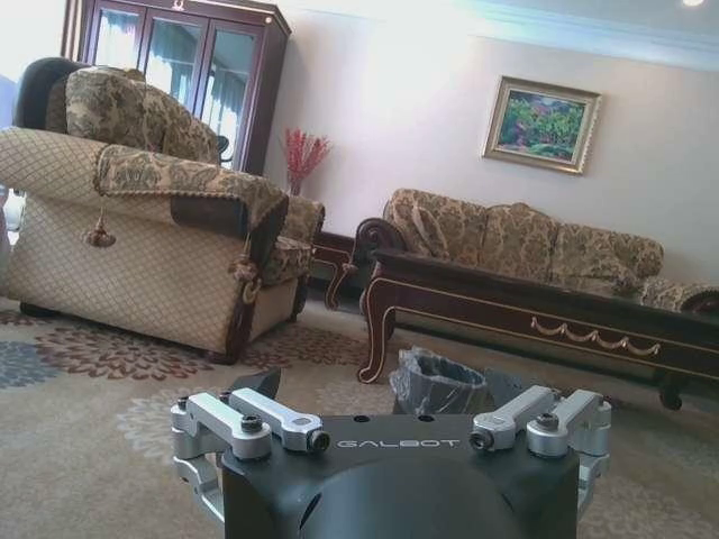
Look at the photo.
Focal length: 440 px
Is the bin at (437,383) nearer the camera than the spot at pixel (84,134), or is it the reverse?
the bin at (437,383)

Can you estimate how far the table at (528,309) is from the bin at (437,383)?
0.7 m

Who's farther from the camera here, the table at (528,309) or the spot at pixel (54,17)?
the spot at pixel (54,17)

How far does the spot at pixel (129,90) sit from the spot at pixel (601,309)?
1.9 m

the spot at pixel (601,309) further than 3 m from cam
no

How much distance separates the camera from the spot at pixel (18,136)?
1.4 m

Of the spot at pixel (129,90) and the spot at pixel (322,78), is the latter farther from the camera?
yes

